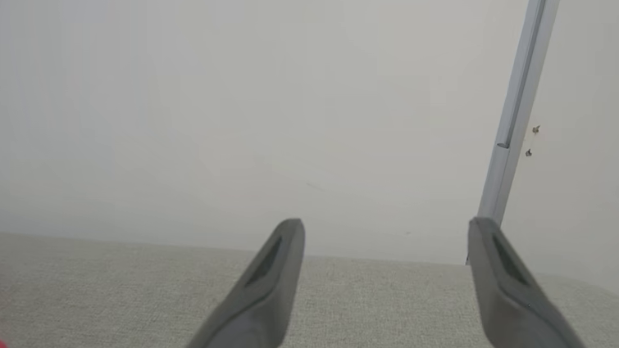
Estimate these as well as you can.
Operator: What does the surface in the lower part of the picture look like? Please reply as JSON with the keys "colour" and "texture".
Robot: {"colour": "grey", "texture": "speckled"}
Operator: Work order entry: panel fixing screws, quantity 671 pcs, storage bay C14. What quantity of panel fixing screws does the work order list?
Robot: The work order lists 671 pcs of panel fixing screws.
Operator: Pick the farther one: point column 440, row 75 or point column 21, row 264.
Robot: Point column 440, row 75
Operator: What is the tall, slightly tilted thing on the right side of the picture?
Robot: A grey metal post
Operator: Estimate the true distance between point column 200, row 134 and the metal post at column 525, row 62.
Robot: Approximately 46.1 cm
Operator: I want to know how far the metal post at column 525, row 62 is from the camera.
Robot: Approximately 52.4 cm
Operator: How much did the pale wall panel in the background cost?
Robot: Can't tell from the photo
